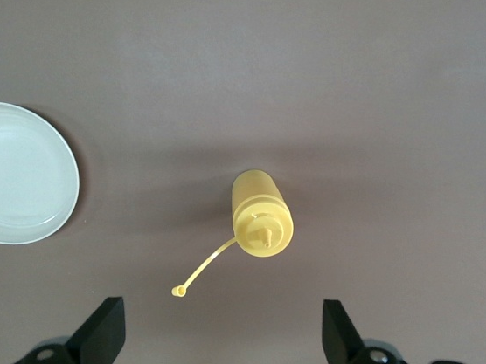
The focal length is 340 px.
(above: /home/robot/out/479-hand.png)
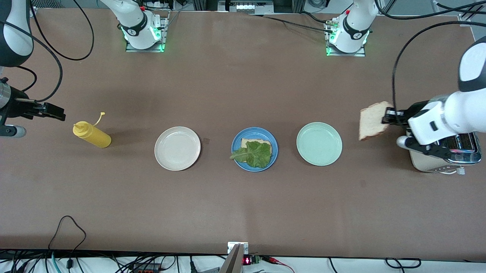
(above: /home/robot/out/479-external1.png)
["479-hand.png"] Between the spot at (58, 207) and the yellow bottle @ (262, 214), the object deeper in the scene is the spot at (58, 207).
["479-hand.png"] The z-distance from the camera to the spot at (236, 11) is 45.0 cm.
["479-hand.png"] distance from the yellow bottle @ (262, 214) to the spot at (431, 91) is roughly 33.5 cm
